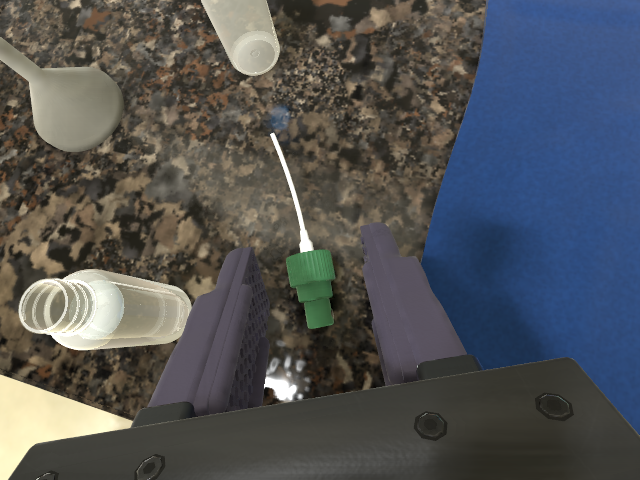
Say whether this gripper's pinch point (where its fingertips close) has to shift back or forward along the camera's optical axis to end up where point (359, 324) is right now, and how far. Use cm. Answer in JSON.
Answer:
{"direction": "forward", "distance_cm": 4.5}

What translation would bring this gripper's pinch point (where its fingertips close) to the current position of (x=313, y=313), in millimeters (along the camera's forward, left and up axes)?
(32, 0, -25)

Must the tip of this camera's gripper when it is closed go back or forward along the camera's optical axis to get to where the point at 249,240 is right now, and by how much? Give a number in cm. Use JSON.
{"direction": "forward", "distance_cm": 6.2}

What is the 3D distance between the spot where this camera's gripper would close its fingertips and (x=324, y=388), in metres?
0.076

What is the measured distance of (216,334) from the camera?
10.3 centimetres

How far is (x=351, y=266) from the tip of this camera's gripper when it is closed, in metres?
0.056

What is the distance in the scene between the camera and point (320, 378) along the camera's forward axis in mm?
195

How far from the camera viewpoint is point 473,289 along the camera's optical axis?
0.193m

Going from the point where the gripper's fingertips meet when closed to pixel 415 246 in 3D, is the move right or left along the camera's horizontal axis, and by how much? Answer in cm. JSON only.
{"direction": "right", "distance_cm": 5.4}

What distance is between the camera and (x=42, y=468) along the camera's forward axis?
6.3cm

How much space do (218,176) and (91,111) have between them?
8.5cm

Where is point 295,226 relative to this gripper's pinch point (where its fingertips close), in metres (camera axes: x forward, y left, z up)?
(0.061, 0.011, 0.018)

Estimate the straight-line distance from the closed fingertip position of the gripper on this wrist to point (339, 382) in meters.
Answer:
0.074

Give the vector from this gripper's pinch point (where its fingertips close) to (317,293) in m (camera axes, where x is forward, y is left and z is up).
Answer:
(0.032, -0.002, -0.015)

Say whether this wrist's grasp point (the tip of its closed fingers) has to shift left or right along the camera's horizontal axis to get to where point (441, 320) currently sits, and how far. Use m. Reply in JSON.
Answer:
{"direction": "right", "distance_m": 0.031}

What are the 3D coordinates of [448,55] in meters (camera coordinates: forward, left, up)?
(0.227, -0.076, 0.109)

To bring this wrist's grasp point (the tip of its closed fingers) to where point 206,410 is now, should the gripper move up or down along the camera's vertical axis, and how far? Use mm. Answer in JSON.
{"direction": "down", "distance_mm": 26}

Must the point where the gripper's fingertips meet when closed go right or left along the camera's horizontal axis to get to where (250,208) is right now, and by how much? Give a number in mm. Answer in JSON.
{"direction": "left", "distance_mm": 37}

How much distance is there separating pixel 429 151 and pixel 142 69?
0.188 metres

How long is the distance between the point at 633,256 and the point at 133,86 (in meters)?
0.298
